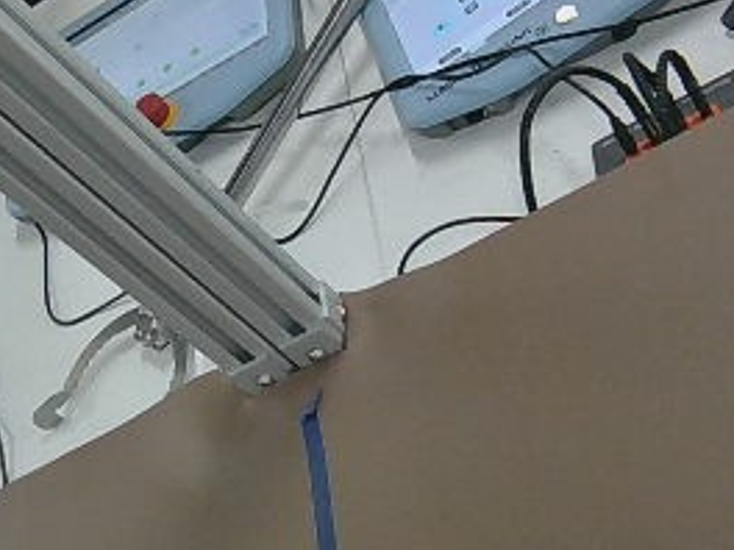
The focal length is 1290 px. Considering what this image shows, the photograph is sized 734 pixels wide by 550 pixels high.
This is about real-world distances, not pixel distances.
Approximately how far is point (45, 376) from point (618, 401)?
545 mm

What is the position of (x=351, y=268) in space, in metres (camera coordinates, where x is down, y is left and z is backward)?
(-0.004, 0.010, -0.852)

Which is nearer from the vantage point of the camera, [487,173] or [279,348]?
[279,348]

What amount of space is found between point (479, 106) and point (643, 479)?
358 mm

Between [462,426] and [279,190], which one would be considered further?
[279,190]

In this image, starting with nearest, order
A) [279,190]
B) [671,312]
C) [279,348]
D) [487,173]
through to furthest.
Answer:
1. [671,312]
2. [279,348]
3. [487,173]
4. [279,190]

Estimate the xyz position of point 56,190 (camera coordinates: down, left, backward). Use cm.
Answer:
(-3.7, 13.5, -55.6)

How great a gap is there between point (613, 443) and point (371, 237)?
339mm

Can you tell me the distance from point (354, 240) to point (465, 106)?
0.381ft

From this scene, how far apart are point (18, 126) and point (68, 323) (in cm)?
48.0

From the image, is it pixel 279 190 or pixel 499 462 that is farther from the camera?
pixel 279 190

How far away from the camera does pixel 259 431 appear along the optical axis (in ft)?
2.180

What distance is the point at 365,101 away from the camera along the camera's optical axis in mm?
934

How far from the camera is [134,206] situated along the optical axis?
0.569 meters

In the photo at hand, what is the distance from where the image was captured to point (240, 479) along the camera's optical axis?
0.654 m

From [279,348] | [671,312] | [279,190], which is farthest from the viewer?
[279,190]

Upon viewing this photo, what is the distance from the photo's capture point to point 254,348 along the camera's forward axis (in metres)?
0.648

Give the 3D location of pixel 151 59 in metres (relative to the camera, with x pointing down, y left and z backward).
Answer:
(-0.180, 0.180, -1.078)

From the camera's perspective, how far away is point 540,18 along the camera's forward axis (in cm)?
83.4

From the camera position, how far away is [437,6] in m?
0.904

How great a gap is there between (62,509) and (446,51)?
394 millimetres

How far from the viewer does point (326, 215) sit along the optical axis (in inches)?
35.13

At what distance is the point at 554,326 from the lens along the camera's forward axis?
1.965ft
